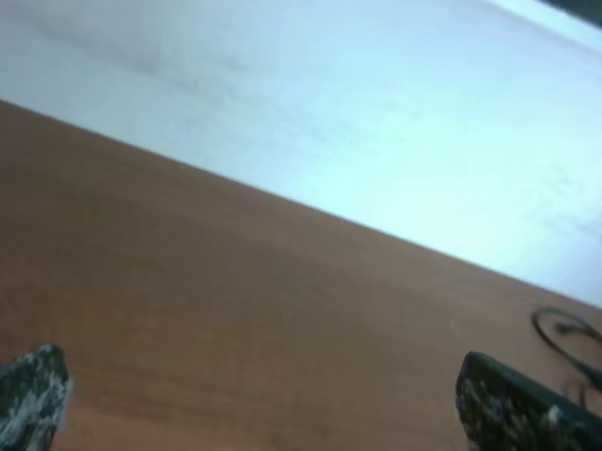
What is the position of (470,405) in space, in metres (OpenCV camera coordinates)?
(0.038, 0.040, 0.094)

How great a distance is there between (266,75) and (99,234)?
31.6 centimetres

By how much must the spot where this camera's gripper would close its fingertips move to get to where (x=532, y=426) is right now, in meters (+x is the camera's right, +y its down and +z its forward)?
(0.049, 0.002, -0.020)

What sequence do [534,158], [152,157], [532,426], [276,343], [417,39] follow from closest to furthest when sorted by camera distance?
[532,426] < [276,343] < [417,39] < [152,157] < [534,158]

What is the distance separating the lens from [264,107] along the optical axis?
59.8cm

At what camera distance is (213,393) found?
1.091 feet

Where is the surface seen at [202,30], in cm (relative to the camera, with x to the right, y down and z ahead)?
(-13.4, -26.3, 53.9)

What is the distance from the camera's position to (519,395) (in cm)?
7.8

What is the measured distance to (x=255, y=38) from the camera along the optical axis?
548 mm

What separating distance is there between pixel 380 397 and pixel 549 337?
1.259 ft

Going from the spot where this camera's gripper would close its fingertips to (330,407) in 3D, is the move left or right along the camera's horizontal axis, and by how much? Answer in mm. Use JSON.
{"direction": "right", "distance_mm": 34}

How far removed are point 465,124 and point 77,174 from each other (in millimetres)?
550

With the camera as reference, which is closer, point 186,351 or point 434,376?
point 186,351

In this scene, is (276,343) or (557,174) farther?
(557,174)

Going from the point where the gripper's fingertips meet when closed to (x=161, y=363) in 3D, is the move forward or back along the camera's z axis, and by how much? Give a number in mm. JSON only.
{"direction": "forward", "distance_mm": 239}

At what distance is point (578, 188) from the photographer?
68.4 cm

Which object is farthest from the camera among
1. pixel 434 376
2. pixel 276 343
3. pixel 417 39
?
pixel 417 39

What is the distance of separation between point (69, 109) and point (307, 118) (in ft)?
1.18

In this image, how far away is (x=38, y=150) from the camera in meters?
0.51

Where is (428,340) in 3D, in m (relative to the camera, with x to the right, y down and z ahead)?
(0.156, 0.142, 0.515)

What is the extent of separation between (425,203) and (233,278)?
379 millimetres

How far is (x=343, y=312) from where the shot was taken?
49.1cm

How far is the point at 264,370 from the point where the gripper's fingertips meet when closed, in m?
0.30

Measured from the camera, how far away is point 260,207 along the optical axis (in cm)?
61.4

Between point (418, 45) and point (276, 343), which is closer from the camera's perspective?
point (276, 343)

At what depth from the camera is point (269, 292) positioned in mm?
466

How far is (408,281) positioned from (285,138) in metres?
0.28
